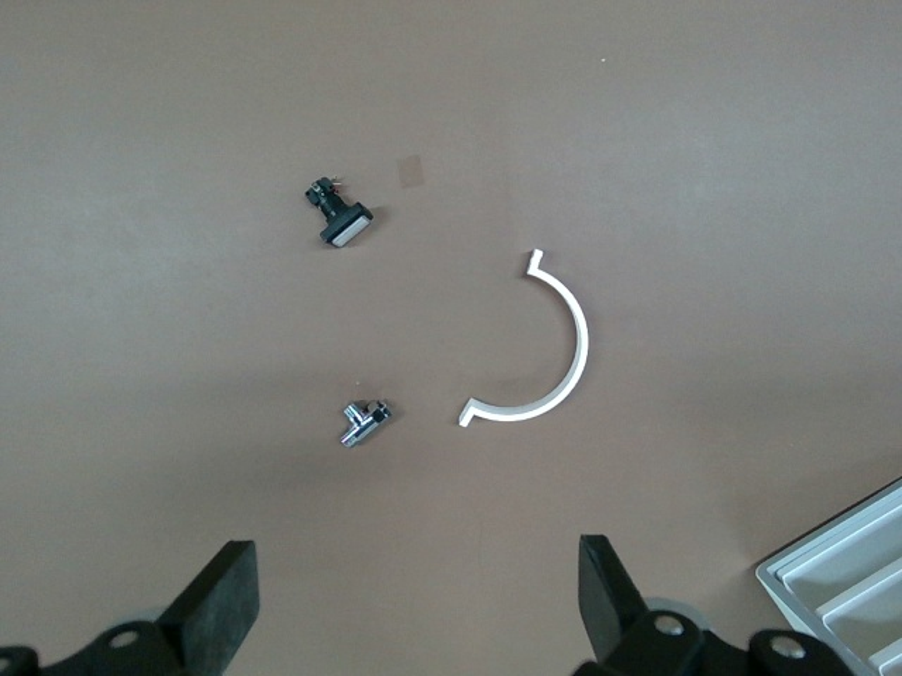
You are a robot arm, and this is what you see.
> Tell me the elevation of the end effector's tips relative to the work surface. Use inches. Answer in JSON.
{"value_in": 16}
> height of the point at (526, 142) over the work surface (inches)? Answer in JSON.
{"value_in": 0}
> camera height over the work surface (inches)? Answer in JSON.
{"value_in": 22}
